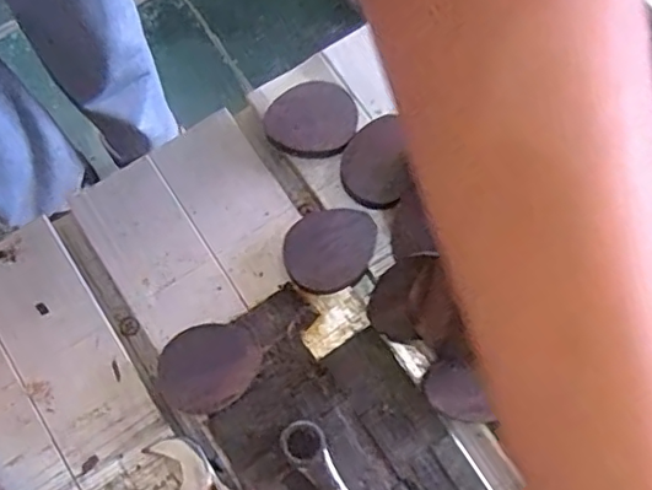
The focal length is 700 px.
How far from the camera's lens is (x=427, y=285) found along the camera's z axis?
0.290 metres

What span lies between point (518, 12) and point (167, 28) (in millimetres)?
1123

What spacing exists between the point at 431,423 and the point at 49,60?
0.736m

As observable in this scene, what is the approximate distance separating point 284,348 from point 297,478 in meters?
0.055

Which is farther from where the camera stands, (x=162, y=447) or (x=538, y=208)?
(x=162, y=447)

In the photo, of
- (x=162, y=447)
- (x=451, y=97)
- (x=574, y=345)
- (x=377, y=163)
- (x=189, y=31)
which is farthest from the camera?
(x=189, y=31)

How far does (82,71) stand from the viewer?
85.0 cm

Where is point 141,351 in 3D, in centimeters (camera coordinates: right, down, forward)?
(-8.6, 5.0, 32.2)

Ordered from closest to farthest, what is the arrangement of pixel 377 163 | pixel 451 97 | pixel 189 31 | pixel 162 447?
pixel 451 97 < pixel 162 447 < pixel 377 163 < pixel 189 31

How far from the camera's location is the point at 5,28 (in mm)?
1176

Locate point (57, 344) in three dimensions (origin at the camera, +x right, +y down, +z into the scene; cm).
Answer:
(-12.0, 4.4, 30.8)

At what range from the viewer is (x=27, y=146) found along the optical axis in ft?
2.932

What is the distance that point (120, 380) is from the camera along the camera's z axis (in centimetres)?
30.5

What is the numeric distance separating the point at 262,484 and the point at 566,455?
157 millimetres

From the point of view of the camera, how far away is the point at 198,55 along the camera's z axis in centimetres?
120.3

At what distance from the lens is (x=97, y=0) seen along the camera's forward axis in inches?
28.72

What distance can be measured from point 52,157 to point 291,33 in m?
0.487

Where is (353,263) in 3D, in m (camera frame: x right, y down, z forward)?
(0.012, 0.008, 0.316)

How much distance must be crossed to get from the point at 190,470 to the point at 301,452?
0.046m

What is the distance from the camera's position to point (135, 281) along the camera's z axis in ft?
1.037

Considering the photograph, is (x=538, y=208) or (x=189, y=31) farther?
(x=189, y=31)

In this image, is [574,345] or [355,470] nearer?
[574,345]

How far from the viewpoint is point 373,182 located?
0.321 meters
